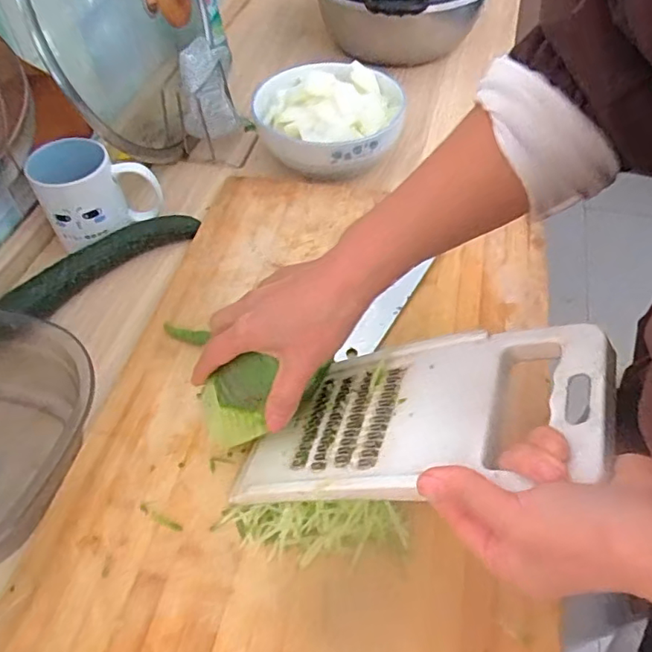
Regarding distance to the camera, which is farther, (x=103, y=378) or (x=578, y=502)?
(x=103, y=378)

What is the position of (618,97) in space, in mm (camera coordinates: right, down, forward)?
(129, -101, 243)

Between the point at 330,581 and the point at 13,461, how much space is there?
29.8cm

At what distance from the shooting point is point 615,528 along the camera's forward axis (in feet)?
0.674

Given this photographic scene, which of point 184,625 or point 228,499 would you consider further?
point 228,499

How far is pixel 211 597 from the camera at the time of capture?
36.2cm

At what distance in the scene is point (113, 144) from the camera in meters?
0.579

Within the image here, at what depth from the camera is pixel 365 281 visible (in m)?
0.311

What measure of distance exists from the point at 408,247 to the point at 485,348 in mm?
77

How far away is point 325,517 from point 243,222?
0.341 meters

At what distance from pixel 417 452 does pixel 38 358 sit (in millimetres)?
340

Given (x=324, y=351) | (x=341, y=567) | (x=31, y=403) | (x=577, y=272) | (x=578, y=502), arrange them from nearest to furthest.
(x=578, y=502)
(x=324, y=351)
(x=341, y=567)
(x=31, y=403)
(x=577, y=272)

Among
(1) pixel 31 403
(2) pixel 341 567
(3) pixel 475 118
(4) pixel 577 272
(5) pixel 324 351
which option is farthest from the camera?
(4) pixel 577 272

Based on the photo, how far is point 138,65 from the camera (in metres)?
0.790

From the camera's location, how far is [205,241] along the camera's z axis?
1.892ft

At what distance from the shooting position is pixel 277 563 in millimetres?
372

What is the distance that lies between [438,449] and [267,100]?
1.727ft

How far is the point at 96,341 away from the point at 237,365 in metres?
0.215

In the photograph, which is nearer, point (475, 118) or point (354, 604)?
point (475, 118)

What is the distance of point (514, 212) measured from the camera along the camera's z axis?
307 mm

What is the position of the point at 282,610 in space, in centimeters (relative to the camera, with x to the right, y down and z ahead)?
(-2.8, 18.4, 35.6)

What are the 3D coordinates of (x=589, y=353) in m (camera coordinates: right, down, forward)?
(0.135, 0.014, 0.283)

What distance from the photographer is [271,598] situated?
0.361 m
